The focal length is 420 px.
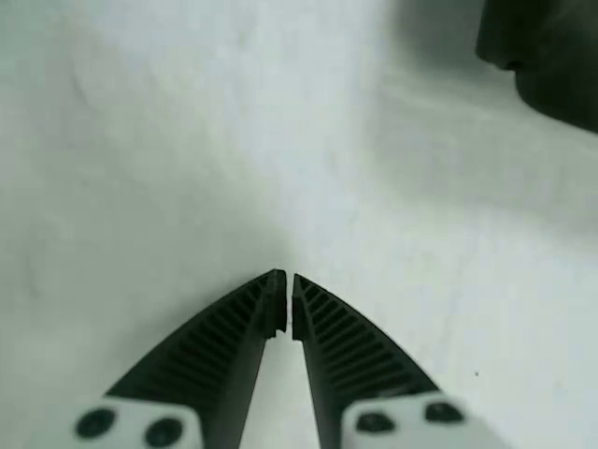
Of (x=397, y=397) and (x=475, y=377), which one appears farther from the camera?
(x=475, y=377)

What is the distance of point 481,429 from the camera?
0.233 feet

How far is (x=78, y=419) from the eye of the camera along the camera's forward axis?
0.071 metres

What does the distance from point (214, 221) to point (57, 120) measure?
1.98 inches

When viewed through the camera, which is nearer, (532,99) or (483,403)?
(532,99)

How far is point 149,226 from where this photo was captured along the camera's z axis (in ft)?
0.397

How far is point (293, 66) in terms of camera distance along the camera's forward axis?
12.2cm

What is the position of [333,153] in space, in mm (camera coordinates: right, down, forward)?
(7, -21, 126)

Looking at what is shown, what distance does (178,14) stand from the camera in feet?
0.387

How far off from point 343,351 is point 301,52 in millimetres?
84

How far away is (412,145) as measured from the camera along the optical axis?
0.420ft

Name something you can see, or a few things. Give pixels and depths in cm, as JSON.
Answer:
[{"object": "folded dark-green shirt", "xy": [551, 56], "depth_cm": 8.8}]

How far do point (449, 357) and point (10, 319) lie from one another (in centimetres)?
13.0

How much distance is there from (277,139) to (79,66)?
5.7cm

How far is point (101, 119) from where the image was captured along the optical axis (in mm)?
118

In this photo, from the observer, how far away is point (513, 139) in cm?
13.2

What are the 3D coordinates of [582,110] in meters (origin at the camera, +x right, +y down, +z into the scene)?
(0.057, -0.024, 0.088)
